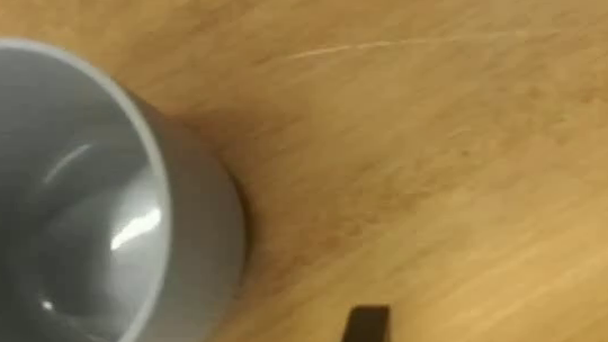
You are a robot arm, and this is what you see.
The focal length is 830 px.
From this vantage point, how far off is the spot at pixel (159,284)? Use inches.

7.1

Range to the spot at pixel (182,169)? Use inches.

7.8

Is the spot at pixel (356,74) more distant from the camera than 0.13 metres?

yes

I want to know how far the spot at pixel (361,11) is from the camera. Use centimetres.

23.9

